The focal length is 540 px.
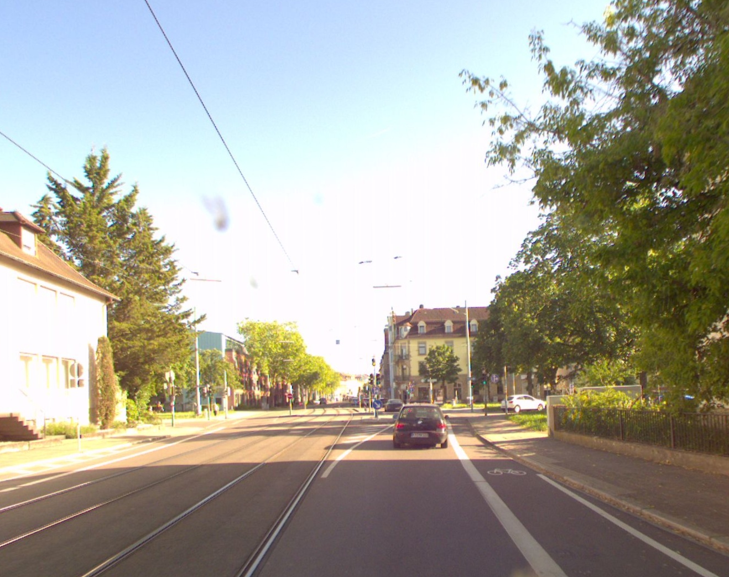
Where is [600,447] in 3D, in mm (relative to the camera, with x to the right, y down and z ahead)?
(6185, 4037, 13100)

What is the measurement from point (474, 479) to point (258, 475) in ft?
14.5

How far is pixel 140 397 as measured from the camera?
119ft

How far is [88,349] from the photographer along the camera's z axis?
28.9 meters

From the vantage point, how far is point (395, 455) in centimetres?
1388

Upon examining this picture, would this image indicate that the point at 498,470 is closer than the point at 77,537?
No

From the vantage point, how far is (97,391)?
93.2ft

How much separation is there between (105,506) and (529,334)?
66.0 ft

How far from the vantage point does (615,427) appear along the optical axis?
12.7 meters

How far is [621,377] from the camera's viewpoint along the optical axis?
66.8 feet

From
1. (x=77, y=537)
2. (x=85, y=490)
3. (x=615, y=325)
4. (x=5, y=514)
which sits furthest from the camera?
(x=615, y=325)

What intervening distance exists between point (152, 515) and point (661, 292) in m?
7.92

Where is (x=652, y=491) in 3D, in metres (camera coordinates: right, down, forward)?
(4.33, 2.96, 7.37)

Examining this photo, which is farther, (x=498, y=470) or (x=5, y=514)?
(x=498, y=470)

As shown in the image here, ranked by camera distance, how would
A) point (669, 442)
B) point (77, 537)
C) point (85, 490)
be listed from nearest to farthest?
point (77, 537)
point (85, 490)
point (669, 442)

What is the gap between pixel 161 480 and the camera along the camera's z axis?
35.0 ft

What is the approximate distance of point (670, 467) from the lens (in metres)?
9.35

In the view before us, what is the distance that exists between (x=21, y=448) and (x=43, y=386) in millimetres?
6838

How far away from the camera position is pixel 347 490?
8.59 meters

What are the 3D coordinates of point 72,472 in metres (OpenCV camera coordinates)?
(-7.22, 4.53, 13.23)

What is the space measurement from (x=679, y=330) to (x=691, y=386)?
1.86 m

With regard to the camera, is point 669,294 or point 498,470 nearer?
point 669,294

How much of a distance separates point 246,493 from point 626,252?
689cm
